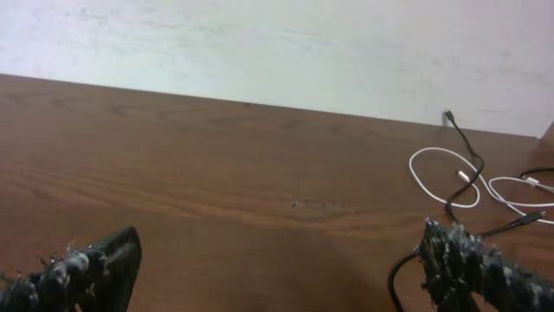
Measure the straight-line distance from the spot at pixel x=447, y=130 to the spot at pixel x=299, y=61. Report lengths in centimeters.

35.1

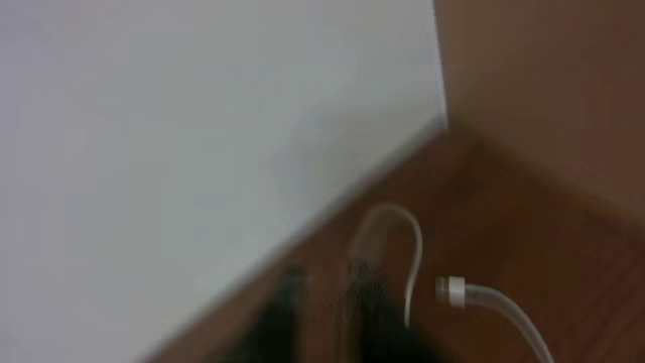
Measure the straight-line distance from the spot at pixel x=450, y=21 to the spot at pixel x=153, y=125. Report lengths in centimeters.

29.7

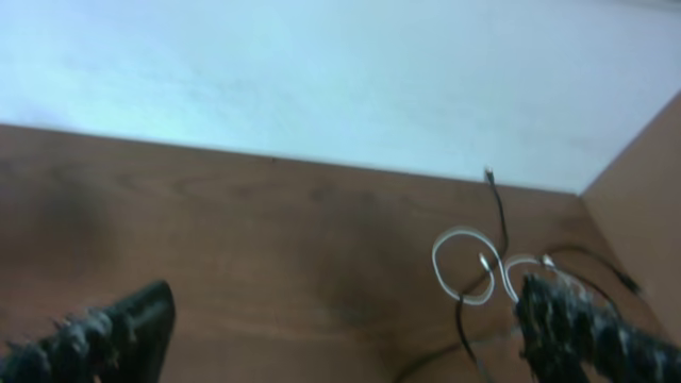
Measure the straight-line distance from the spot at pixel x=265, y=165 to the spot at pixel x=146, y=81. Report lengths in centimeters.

24.3

